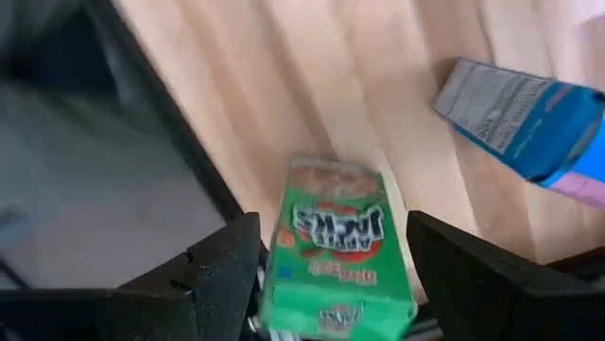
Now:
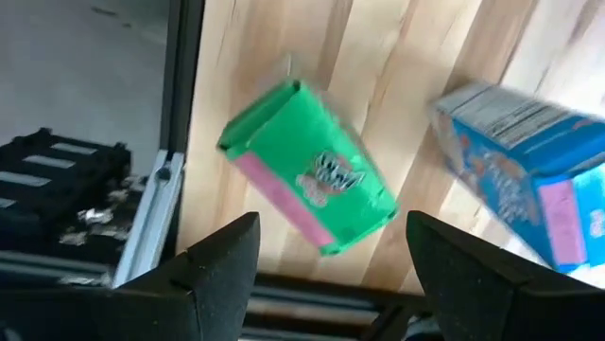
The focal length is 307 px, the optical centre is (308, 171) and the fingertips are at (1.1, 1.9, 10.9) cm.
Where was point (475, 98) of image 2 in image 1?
[462, 92]
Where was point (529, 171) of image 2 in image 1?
[526, 177]
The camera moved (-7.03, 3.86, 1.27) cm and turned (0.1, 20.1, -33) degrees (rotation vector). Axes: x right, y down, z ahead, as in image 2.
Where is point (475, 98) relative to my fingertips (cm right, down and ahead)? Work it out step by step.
Same point in image 1: (462, 92)
Lens distortion: small
With the camera's turn undone = (462, 92) rotated by (-0.1, -20.1, 33) degrees = (363, 159)
Parallax in x = 363 - 475 = -112 px
Pixels from centre = 363 - 308 = 55 px
Depth = (focal length × move right - pixels from centre × move ahead) / parallax = (307 × (-7.03) - 55 × 1.27) / (-112) = (-2158.21 - 69.85) / (-112) = -2228.06 / (-112) = 19.9 cm
Right of the camera = (x - centre x) × depth / focal length = (475 - 308) × 19.9 / 307 = 10.8 cm
Down from the camera = (y - centre y) × depth / focal length = (98 - 171) × 19.9 / 307 = -4.7 cm
Offset = (right, down, depth) - fingertips = (10.8, -4.7, 19.9) - (1.1, 1.9, 10.9) = (9.7, -6.6, 9.0) cm
Between the fingers? no
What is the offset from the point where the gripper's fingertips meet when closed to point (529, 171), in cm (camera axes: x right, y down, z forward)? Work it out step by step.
Same point in image 1: (526, 177)
Lens distortion: small
With the camera's turn undone = (526, 177) rotated by (-0.1, -20.1, 33) degrees = (365, 250)
Parallax in x = 365 - 529 = -164 px
Pixels from centre = 365 - 308 = 57 px
Depth = (focal length × move right - pixels from centre × move ahead) / parallax = (307 × (-7.03) - 57 × 1.27) / (-164) = (-2158.21 - 72.39) / (-164) = -2230.6 / (-164) = 13.6 cm
Right of the camera = (x - centre x) × depth / focal length = (529 - 308) × 13.6 / 307 = 9.8 cm
Down from the camera = (y - centre y) × depth / focal length = (171 - 171) × 13.6 / 307 = 0.0 cm
Offset = (right, down, depth) - fingertips = (9.8, 0.0, 13.6) - (1.1, 1.9, 10.9) = (8.7, -1.9, 2.7) cm
Between the fingers? no
